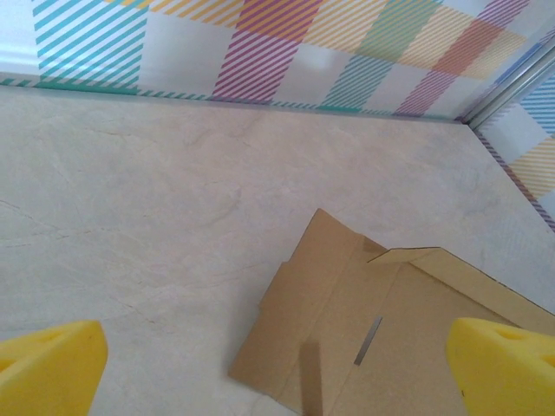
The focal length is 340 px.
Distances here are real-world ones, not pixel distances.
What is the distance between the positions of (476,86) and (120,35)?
0.626 meters

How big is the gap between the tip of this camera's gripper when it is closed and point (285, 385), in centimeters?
17.4

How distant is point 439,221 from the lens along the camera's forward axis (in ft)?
1.492

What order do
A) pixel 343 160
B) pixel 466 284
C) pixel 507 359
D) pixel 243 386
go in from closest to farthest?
pixel 507 359, pixel 243 386, pixel 466 284, pixel 343 160

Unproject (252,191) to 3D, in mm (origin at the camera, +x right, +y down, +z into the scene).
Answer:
(-20, -18, 343)

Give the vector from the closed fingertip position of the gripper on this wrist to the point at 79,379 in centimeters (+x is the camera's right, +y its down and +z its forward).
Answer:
(-4.8, 0.7, -1.0)

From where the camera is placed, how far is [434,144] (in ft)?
1.905

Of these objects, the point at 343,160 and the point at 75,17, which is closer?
the point at 75,17

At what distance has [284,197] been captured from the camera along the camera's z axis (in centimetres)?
35.7

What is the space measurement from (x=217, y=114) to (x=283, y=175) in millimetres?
102

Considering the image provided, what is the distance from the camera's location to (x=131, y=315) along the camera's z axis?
0.764 feet

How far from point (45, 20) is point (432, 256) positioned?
0.361 meters

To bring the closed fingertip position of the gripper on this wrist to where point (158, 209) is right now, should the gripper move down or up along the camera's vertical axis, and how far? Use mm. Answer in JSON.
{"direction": "up", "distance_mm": 35}

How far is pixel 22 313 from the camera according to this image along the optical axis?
0.207 meters

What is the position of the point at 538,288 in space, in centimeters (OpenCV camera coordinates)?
(36.9, 11.0, 46.7)

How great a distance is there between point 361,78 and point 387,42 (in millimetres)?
59

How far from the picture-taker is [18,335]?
0.658ft

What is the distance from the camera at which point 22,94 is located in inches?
11.59

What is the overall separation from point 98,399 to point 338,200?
290 millimetres

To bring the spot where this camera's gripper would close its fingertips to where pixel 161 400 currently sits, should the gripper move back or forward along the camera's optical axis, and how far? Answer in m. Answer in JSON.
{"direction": "forward", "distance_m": 0.120}

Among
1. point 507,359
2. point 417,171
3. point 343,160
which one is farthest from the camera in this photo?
point 417,171

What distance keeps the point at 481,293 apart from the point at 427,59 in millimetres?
397

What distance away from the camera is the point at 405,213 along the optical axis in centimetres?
43.2

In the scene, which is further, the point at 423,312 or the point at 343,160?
the point at 343,160

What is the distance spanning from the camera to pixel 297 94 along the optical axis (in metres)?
0.470

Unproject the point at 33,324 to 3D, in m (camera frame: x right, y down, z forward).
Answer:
(-0.147, 0.071, 0.206)

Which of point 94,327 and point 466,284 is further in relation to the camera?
point 466,284
